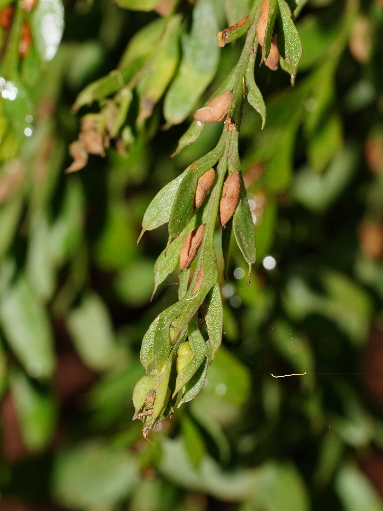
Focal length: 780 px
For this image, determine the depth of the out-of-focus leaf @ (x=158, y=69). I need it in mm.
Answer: Its depth is about 107 mm.
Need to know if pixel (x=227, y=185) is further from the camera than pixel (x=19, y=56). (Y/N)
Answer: N
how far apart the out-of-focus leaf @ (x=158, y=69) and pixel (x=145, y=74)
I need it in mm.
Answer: I'd say 2 mm.
